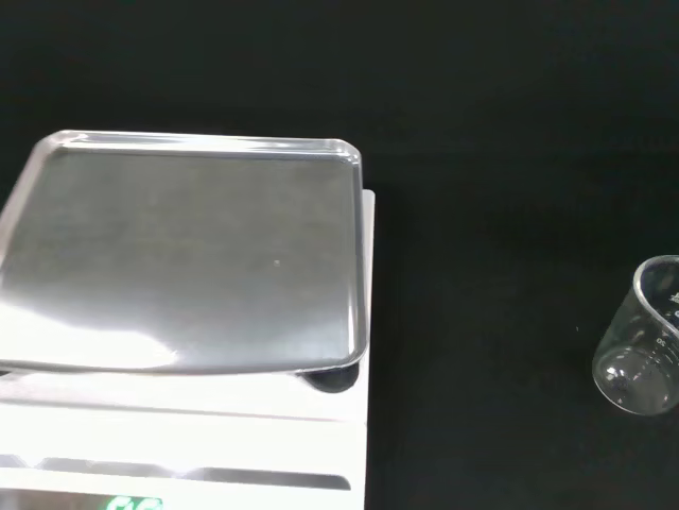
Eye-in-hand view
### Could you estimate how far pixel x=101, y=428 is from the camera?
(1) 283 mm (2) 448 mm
(1) 283 mm

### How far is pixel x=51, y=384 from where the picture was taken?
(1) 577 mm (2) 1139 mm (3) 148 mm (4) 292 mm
(4) 292 mm

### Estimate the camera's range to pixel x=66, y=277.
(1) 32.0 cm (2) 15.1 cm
(1) 32.0 cm

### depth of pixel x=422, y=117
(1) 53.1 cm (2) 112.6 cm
(1) 53.1 cm

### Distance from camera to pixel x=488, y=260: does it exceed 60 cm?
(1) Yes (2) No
(2) No

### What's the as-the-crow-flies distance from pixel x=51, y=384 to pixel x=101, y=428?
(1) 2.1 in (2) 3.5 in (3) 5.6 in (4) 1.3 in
(4) 1.3 in

